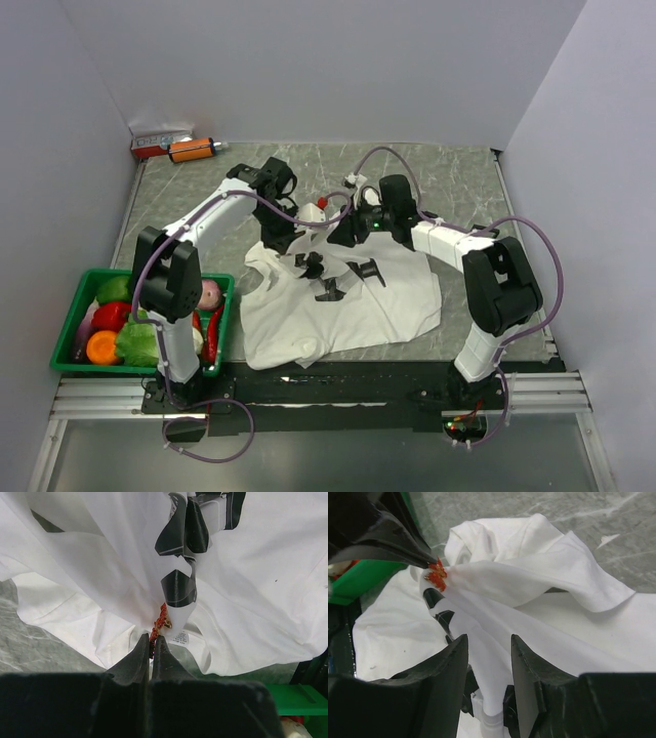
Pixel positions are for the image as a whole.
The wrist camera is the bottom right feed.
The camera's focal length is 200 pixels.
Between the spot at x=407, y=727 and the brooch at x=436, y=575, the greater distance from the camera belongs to the brooch at x=436, y=575.
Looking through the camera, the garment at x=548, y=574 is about 22 cm away.
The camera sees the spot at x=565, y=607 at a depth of 24 cm.
